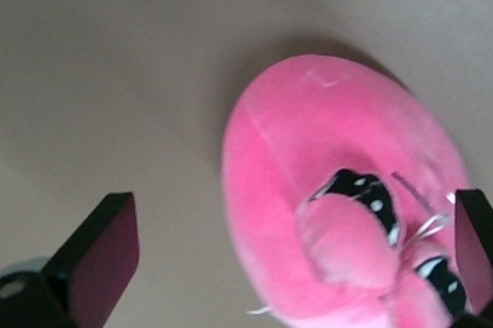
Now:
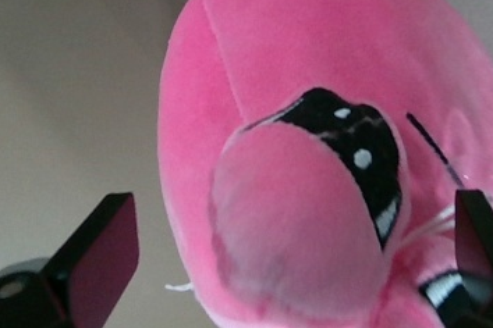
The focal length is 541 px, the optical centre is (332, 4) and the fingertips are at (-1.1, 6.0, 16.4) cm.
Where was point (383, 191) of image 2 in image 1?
[389, 221]
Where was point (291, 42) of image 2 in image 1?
[317, 140]
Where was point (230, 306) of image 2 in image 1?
[304, 309]
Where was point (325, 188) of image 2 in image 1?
[361, 224]
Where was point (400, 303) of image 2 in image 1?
[407, 279]
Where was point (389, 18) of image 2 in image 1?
[373, 114]
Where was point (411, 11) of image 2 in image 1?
[385, 107]
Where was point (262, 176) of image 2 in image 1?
[328, 224]
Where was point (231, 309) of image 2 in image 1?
[305, 311]
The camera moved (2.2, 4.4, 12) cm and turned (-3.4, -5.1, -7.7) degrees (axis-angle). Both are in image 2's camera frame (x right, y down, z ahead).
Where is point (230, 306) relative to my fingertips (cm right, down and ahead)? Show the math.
Match in image 1: (304, 309)
Lens distortion: small
Without the rotation = (304, 309) rotated by (3.4, 5.1, 7.7) degrees = (315, 264)
Disparity in x = 315 − 230 = 85 px
Pixels from centre = 315 − 332 = -17 px
Depth = (focal length × move right − pixels from centre × move ahead) ÷ disparity = (541 × 2.2 − (-17) × 12) ÷ 85 = (1190.2 − (-204)) ÷ 85 = 1394.2 ÷ 85 = 16.4 cm
Right of the camera = (x − centre x) × depth ÷ focal length = (230 − 332) × 16.4 ÷ 541 = -3.1 cm
Down from the camera = (y − centre y) × depth ÷ focal length = (306 − 4) × 16.4 ÷ 541 = 9.2 cm
Offset = (right, down, depth) − fingertips = (-3.1, 9.2, 16.4) − (-1.1, 6.0, 16.4) = (-2.0, 3.2, 0.0) cm
Would closing now pinch that exact spot? no
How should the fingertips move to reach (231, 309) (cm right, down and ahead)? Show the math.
Match in image 1: (305, 311)
Lens distortion: small
Without the rotation = (305, 311) rotated by (3.4, 5.1, 7.7) degrees = (316, 266)
Disparity in x = 316 − 231 = 85 px
Pixels from centre = 316 − 332 = -16 px
Depth = (focal length × move right − pixels from centre × move ahead) ÷ disparity = (541 × 2.2 − (-16) × 12) ÷ 85 = (1190.2 − (-192)) ÷ 85 = 1382.2 ÷ 85 = 16.3 cm
Right of the camera = (x − centre x) × depth ÷ focal length = (231 − 332) × 16.3 ÷ 541 = -3.0 cm
Down from the camera = (y − centre y) × depth ÷ focal length = (309 − 4) × 16.3 ÷ 541 = 9.2 cm
Offset = (right, down, depth) − fingertips = (-3.0, 9.2, 16.3) − (-1.1, 6.0, 16.4) = (-1.9, 3.2, -0.1) cm
Would closing now pinch that exact spot? no
